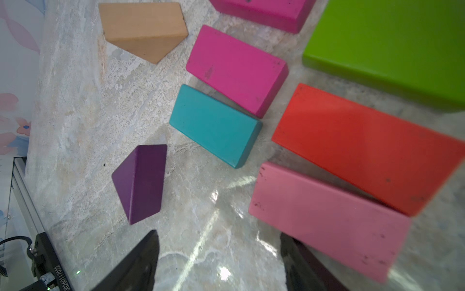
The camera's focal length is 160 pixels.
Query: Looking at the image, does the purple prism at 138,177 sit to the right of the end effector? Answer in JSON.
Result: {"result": false}
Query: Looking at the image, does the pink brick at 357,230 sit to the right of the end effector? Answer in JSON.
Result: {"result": true}
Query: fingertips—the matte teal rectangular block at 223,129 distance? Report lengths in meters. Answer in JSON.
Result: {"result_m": 0.060}
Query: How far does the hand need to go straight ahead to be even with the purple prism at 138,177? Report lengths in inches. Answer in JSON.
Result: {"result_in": 1.4}
